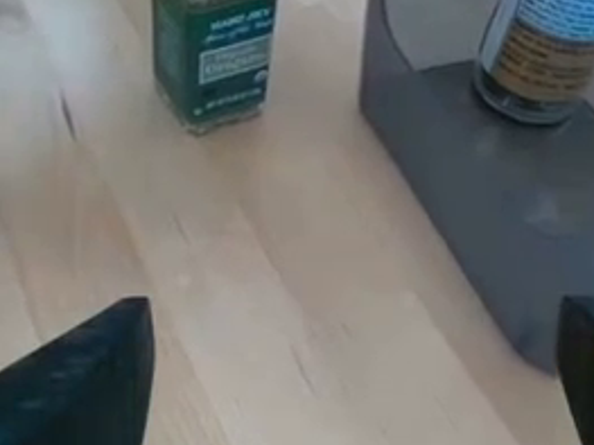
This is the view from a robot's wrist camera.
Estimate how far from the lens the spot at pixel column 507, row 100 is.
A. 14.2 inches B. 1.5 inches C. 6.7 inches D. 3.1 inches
A

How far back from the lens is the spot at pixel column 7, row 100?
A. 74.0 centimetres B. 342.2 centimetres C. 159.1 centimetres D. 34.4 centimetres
D

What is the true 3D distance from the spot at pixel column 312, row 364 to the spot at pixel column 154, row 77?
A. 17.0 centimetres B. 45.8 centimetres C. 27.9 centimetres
A

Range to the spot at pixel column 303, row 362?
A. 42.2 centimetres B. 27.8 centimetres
B

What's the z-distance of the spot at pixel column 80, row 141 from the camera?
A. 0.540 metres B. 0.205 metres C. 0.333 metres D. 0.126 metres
C

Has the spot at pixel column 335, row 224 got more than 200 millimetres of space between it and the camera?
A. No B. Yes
B

